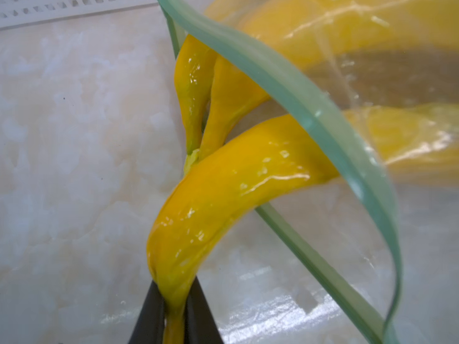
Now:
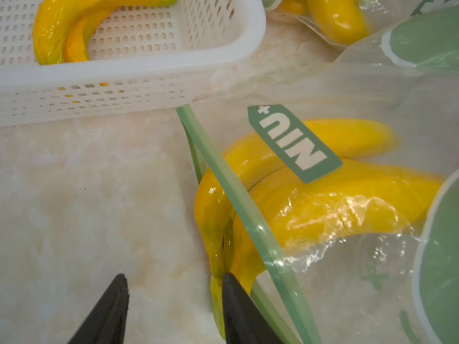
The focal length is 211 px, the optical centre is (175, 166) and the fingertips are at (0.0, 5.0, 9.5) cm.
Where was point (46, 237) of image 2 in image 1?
[22, 150]
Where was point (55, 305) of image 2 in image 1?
[31, 218]
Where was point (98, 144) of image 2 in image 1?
[79, 50]
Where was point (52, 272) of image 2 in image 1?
[29, 185]
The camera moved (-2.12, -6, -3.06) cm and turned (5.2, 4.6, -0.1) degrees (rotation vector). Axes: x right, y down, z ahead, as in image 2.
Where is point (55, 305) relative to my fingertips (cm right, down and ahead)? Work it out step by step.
Match in image 1: (31, 218)
Lens distortion: small, but non-square pixels can throw off triangulation
Depth by eye ≈ 18.1 cm
Right of the camera ≈ -10.4 cm
Down from the camera ≈ 11.2 cm
From the fingertips = (right, down, depth) − fingertips = (-10.4, 11.2, 18.1) − (0.0, 5.0, 9.5) = (-10.4, 6.2, 8.6) cm
Between the fingers? no
